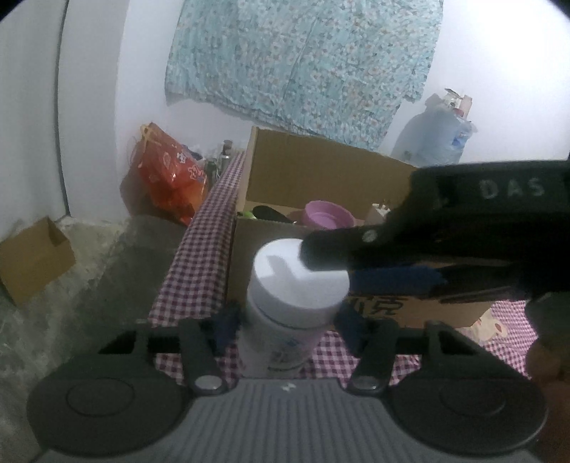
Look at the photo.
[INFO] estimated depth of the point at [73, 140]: 72.8 centimetres
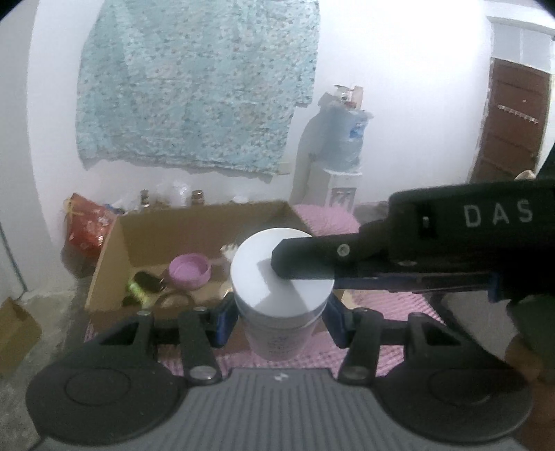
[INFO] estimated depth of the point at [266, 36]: 120.7 centimetres
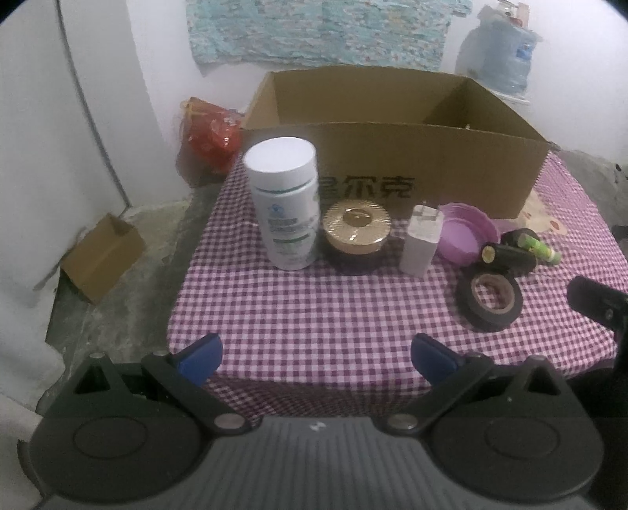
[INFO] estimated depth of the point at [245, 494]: 3.9 centimetres
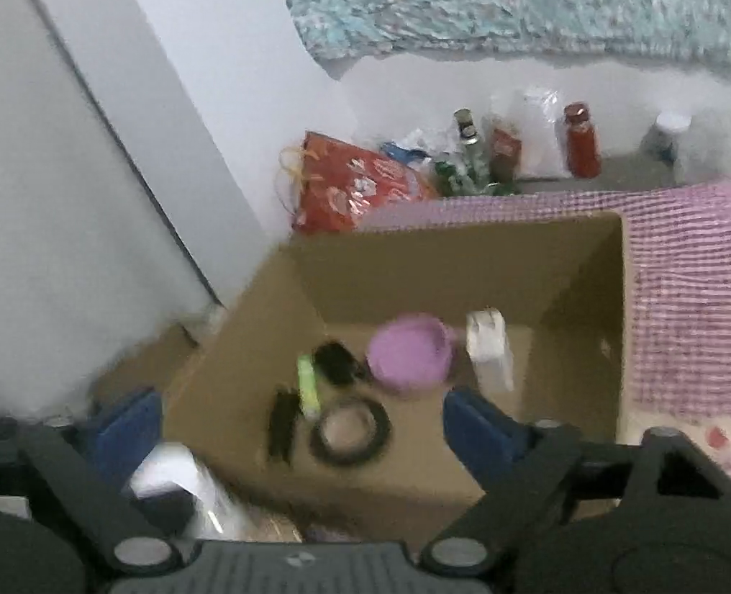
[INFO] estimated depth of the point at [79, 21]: 104.2 centimetres
